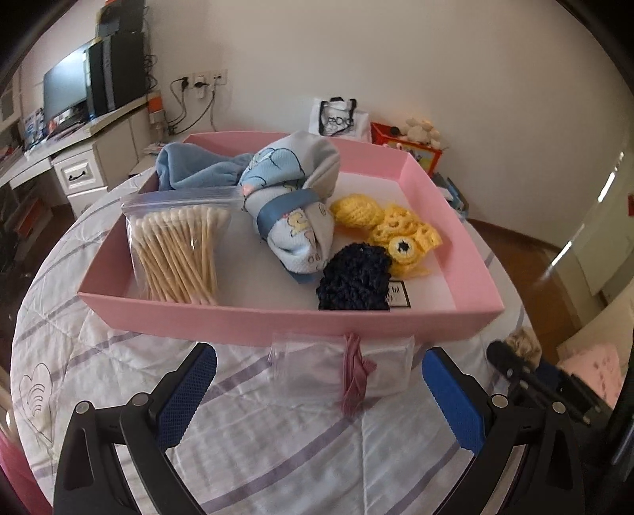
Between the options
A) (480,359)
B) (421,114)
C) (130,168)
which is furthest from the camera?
(421,114)

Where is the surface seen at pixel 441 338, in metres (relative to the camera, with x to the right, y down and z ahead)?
(0.090, 0.045, 0.164)

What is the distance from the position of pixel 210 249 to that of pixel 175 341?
69 millimetres

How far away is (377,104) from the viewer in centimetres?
101.7

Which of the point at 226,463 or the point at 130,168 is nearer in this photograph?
the point at 226,463

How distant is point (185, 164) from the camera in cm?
19.8

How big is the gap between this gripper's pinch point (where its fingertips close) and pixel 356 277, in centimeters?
5.5

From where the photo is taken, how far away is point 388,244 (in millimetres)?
195

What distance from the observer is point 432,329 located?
14.9 cm

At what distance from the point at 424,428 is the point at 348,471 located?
5.8cm

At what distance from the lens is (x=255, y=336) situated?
0.14 metres

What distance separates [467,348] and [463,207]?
1275mm

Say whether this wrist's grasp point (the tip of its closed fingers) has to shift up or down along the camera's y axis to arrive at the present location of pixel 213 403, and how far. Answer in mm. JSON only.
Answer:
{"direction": "down", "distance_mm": 42}

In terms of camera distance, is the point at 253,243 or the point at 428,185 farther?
the point at 428,185

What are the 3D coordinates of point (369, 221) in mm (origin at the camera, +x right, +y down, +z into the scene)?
(41, -46, 196)

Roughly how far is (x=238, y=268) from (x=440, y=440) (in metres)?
0.20

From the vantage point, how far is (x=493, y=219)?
1610mm

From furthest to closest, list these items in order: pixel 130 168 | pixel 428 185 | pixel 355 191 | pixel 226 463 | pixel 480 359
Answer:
1. pixel 130 168
2. pixel 355 191
3. pixel 428 185
4. pixel 480 359
5. pixel 226 463

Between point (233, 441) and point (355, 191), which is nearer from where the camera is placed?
point (233, 441)

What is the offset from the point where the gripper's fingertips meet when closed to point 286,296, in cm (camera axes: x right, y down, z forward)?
(-2.4, -2.1, 4.8)

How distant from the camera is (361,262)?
0.17 m

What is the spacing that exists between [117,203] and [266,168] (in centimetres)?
22.0

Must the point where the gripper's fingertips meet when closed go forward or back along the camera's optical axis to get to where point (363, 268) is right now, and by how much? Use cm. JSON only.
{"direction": "forward", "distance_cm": 3.9}

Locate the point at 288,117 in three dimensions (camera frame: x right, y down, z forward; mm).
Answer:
(-159, -809, 1066)

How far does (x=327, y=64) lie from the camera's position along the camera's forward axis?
845 millimetres

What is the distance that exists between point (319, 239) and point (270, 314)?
6.5cm

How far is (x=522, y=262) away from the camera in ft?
5.18
